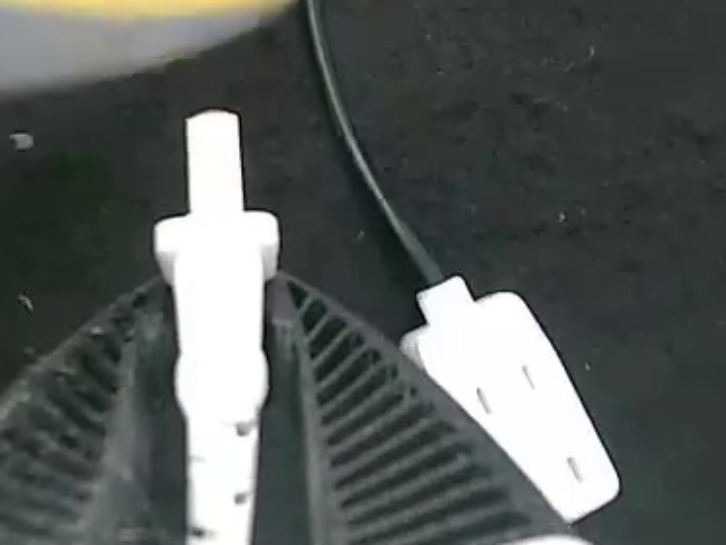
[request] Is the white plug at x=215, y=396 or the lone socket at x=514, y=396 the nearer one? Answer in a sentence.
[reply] It looks like the white plug is nearer.
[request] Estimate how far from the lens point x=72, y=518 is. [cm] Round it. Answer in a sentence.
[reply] The depth is 9 cm.
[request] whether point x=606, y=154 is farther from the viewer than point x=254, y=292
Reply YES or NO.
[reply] YES
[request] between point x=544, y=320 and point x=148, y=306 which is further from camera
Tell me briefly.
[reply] Point x=544, y=320.
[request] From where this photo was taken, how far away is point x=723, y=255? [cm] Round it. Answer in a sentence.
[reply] Its depth is about 24 cm.
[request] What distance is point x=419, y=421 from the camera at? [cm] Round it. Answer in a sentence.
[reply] That's 10 cm.
